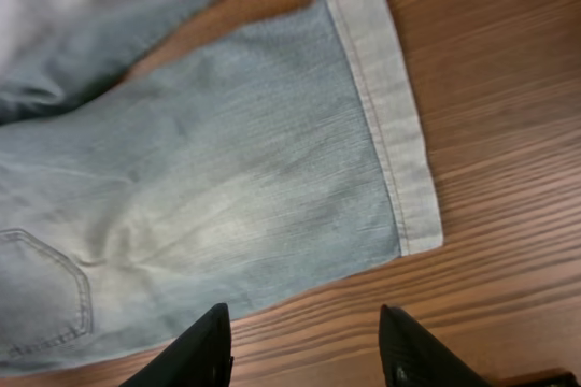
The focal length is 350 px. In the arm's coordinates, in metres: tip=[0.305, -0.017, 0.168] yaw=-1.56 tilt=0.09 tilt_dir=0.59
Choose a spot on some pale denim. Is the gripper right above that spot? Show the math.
Pale denim: at (224, 184)
Going straight down, the gripper lands at: (327, 156)
Offset right in the image: about -0.081 m
Offset up in the image: about -0.024 m
Image right, in the arm's axes = (cos(yaw), sin(yaw)) = (cos(-1.56), sin(-1.56)) = (0.011, -1.000)
Image up, in the arm's axes = (-sin(yaw), cos(yaw)) = (1.000, 0.011)
Move = offset right * image right + offset up * image up = -0.081 * (0.011, -1.000) + (-0.024) * (1.000, 0.011) = (-0.025, 0.081) m
Target = tip + move = (0.305, -0.017) + (-0.025, 0.081) = (0.280, 0.064) m
Length of the move = sqrt((-0.025)^2 + 0.081^2) = 0.085 m
Lined up (within 0.02 m)? 0.085 >= 0.02, so no
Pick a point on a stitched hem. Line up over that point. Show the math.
Stitched hem: at (363, 20)
Going straight down, the gripper lands at: (327, 156)
Offset right in the image: about 0.023 m
Offset up in the image: about 0.093 m
Image right, in the arm's axes = (cos(yaw), sin(yaw)) = (cos(-1.56), sin(-1.56)) = (0.011, -1.000)
Image up, in the arm's axes = (-sin(yaw), cos(yaw)) = (1.000, 0.011)
Move = offset right * image right + offset up * image up = 0.023 * (0.011, -1.000) + 0.093 * (1.000, 0.011) = (0.093, -0.022) m
Target = tip + move = (0.305, -0.017) + (0.093, -0.022) = (0.398, -0.039) m
Length of the move = sqrt(0.093^2 + (-0.022)^2) = 0.096 m
Lined up already (within 0.02 m)? 0.096 >= 0.02, so no
